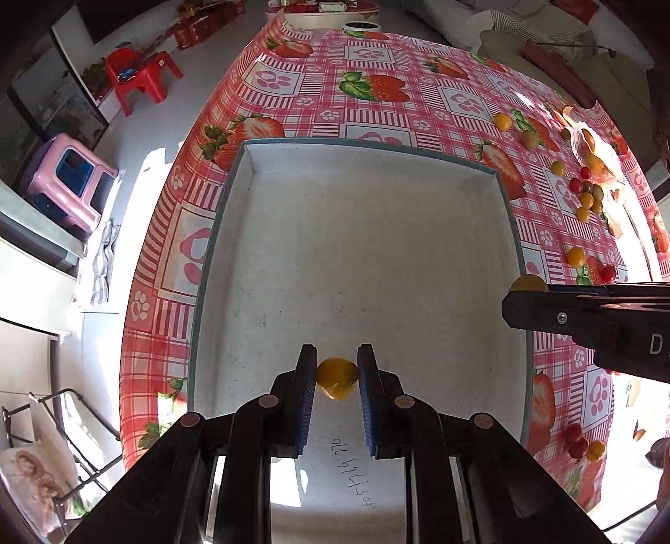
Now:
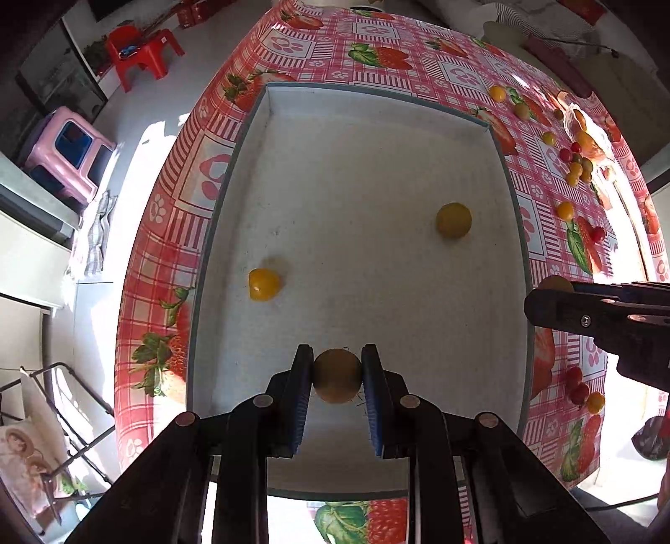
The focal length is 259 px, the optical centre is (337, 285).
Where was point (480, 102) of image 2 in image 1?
[484, 135]
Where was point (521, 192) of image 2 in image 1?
[529, 244]
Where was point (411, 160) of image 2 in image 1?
[408, 224]
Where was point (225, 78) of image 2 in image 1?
[201, 133]
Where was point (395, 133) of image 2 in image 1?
[391, 190]
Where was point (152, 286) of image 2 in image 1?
[147, 381]
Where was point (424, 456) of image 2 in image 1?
on the gripper
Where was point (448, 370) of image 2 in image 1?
hidden
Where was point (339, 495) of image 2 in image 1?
out of view
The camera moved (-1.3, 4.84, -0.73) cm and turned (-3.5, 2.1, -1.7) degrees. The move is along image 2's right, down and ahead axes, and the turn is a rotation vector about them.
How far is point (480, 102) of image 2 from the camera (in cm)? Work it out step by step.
Same point in image 1: (484, 135)
Lens distortion: too large to triangulate
Depth by eye ~ 22.7 cm
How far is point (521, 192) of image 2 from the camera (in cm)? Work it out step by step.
Same point in image 1: (529, 244)
Lens distortion: too large to triangulate
Depth by eye ~ 19.9 cm
